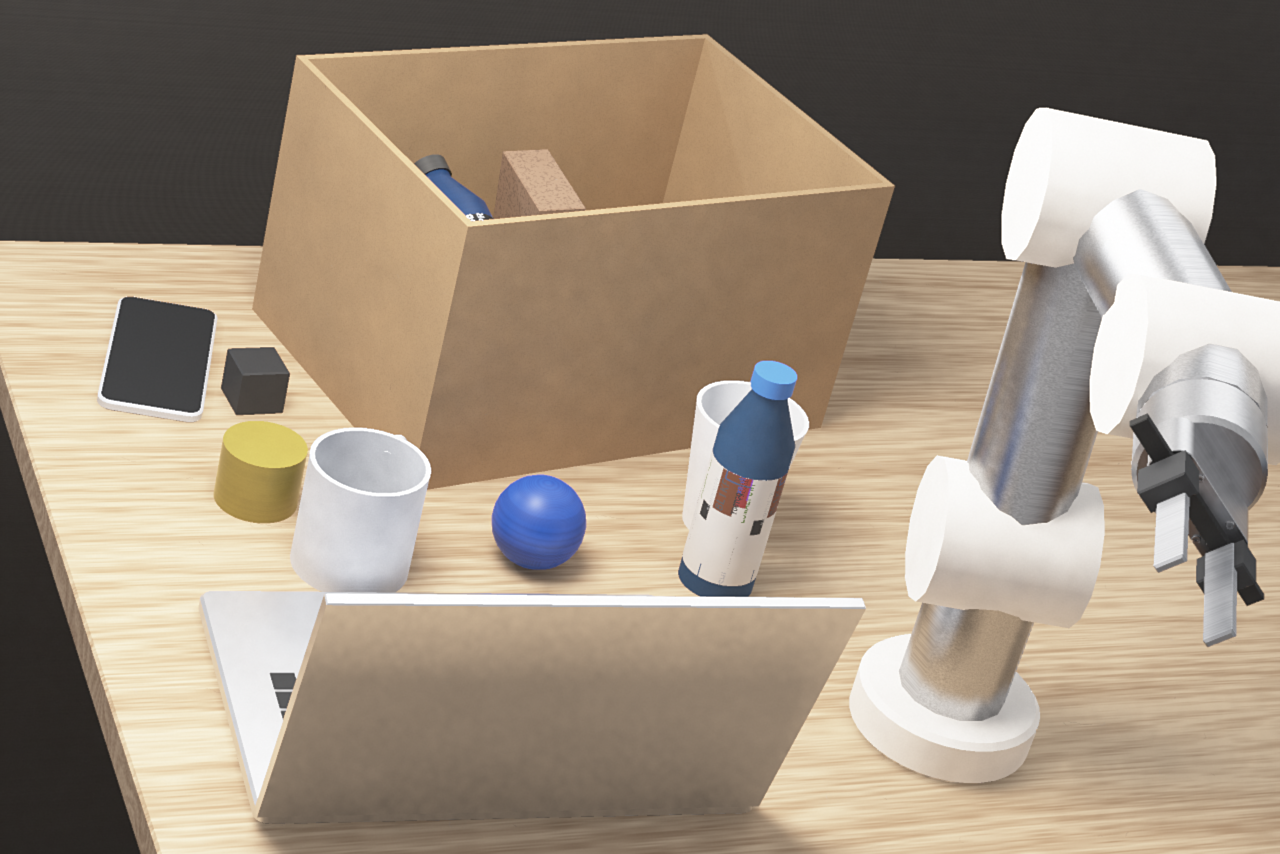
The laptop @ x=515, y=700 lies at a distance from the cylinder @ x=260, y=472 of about 36 centimetres.
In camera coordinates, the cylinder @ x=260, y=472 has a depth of 187 centimetres.
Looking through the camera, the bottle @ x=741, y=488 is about 189 centimetres away.
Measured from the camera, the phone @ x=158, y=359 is 203 centimetres away.
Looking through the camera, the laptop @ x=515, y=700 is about 159 centimetres away.
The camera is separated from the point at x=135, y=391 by 198 centimetres.
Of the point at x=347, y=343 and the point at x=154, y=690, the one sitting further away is the point at x=347, y=343.
